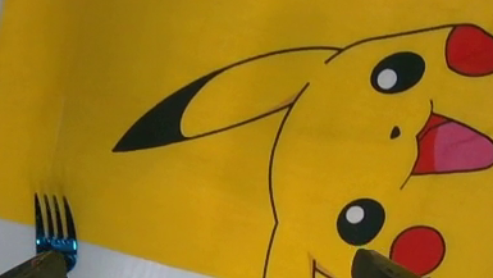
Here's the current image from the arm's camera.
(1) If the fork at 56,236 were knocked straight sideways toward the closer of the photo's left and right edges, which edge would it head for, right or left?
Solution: left
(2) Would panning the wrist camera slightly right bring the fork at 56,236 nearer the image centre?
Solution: no
